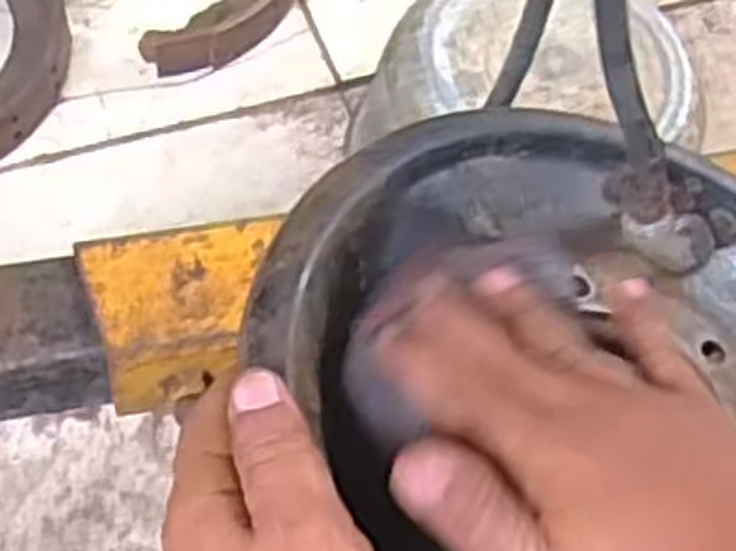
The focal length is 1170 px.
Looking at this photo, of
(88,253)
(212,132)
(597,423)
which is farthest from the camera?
(212,132)

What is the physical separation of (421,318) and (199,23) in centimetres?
49.3

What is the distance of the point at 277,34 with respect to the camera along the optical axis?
872mm

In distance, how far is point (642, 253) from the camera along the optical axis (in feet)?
1.55

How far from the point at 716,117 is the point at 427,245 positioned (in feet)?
1.73

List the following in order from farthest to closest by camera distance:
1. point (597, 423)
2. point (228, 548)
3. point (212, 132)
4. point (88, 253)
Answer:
1. point (212, 132)
2. point (88, 253)
3. point (597, 423)
4. point (228, 548)

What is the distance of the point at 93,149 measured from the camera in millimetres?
808

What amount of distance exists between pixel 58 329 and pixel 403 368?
0.23 meters

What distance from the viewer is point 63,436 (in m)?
0.70

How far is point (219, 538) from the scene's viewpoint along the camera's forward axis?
331mm

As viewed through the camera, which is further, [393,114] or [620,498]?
[393,114]

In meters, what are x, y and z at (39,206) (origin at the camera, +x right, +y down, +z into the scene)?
(-0.223, -0.047, 0.782)

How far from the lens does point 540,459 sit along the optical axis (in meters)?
0.36

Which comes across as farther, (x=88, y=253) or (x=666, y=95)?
(x=666, y=95)

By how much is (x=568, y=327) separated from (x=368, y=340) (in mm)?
70

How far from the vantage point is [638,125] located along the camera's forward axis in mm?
439

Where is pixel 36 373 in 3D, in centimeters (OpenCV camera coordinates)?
(-16.2, 4.8, 56.4)

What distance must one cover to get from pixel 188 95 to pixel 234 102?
0.03 metres

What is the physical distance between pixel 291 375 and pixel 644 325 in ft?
0.42

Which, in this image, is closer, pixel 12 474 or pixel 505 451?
pixel 505 451

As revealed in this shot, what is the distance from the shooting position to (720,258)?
48.3 centimetres

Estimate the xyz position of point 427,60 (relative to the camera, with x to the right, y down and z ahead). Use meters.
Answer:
(0.036, -0.132, 0.721)

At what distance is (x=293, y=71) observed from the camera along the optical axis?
860 millimetres
